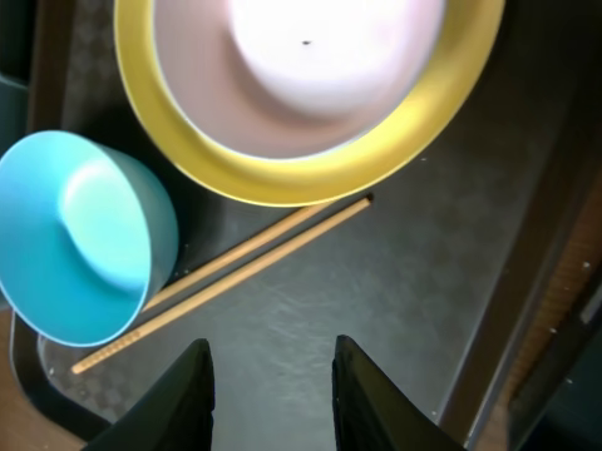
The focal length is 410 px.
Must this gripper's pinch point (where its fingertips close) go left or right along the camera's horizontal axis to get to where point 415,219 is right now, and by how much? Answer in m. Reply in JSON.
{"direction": "right", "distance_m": 0.064}

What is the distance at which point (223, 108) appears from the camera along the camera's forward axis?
194 millimetres

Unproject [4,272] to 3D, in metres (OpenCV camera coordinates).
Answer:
(-0.176, 0.028, 0.225)

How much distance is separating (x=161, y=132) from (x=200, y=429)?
0.555 feet

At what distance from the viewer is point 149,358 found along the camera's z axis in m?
0.263

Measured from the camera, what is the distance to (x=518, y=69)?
0.182 metres

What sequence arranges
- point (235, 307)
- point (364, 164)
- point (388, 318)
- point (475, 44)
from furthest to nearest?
1. point (235, 307)
2. point (388, 318)
3. point (364, 164)
4. point (475, 44)

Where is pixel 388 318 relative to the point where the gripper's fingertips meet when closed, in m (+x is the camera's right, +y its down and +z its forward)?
(0.053, 0.014, 0.122)

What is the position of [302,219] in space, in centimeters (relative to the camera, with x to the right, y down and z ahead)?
(0.0, -0.3, 21.9)

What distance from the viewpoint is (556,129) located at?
18.3 cm

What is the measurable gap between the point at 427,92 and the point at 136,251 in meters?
0.189

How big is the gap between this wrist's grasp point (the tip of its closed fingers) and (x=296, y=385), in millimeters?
154

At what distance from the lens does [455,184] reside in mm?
197

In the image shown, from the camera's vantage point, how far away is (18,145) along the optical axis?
20.4 centimetres

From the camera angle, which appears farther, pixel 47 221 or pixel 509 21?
pixel 47 221

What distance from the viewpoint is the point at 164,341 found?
25.7 centimetres

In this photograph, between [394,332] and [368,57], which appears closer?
[368,57]

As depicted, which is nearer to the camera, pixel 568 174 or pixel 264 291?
pixel 568 174

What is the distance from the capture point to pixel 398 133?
0.622 feet

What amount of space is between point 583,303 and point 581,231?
0.033m

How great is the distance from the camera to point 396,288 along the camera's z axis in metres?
0.212

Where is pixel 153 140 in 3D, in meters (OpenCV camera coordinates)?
(-0.088, -0.051, 0.235)

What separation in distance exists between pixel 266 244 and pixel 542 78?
15.0cm

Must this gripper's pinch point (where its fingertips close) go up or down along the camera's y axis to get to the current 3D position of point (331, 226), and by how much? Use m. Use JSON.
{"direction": "up", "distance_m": 0.034}

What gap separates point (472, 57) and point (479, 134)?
36mm

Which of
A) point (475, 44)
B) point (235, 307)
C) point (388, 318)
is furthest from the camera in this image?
point (235, 307)

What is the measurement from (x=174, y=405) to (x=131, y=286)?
209mm
